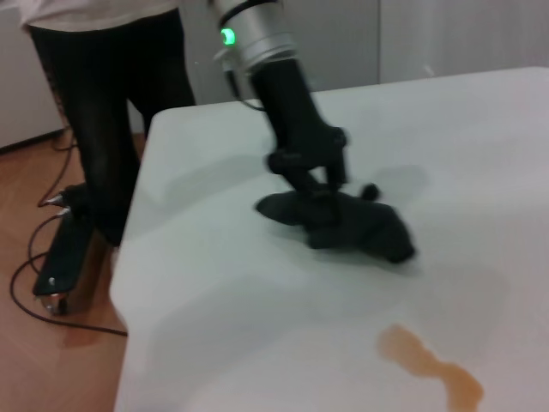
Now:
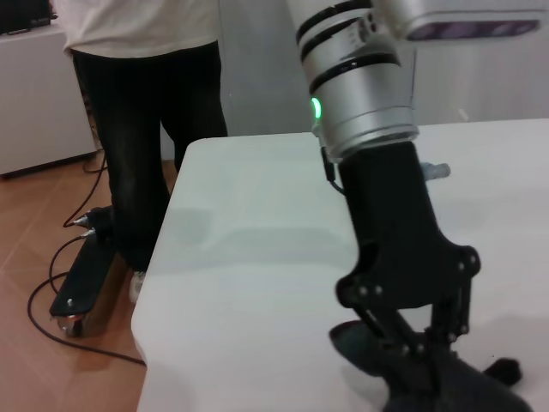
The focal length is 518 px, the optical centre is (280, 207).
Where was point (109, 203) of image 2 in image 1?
[82, 181]
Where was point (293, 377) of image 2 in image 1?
[269, 326]
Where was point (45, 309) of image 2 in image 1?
[27, 290]
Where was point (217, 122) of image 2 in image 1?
[185, 93]
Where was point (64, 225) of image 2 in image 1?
[38, 205]
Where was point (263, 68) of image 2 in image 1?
hidden
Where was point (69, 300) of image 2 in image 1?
[51, 279]
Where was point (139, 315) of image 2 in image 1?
[118, 281]
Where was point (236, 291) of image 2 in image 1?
[211, 253]
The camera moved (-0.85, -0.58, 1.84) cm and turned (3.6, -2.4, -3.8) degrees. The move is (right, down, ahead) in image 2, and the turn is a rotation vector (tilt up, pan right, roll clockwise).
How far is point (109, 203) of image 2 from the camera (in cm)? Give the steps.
Match in image 1: (82, 181)
Lens distortion: small
Without the rotation = (82, 181) rotated by (-3.6, 2.4, 3.8) degrees = (108, 202)
Shift in x = 108 - 109 = -1 px, too small to triangulate
Estimated depth: about 194.4 cm
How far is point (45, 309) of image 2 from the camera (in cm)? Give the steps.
Match in image 1: (27, 290)
Lens distortion: small
Without the rotation = (27, 290) rotated by (-3.6, 2.4, 3.8) degrees = (45, 306)
Shift in y = 306 - 309 = -3 px, too small to triangulate
Estimated depth: about 149.6 cm
